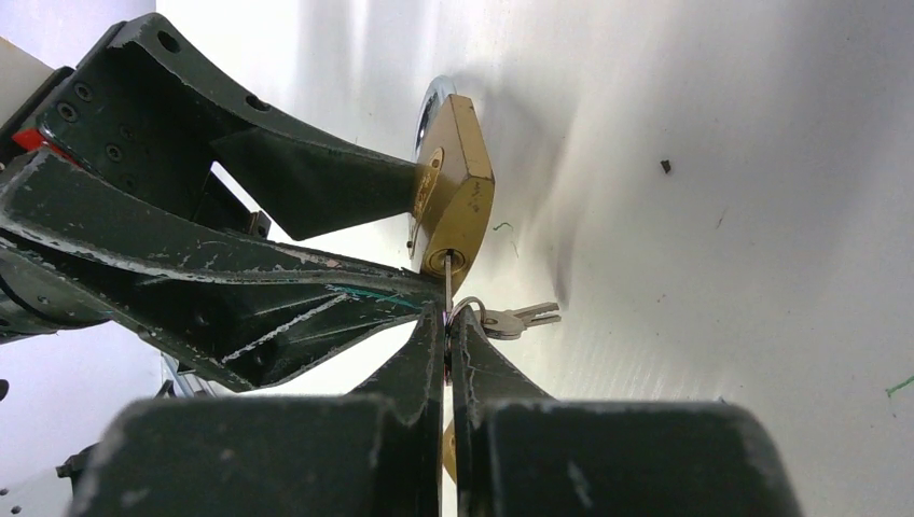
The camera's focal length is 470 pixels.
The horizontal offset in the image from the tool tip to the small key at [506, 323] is 1.9 cm to the right.
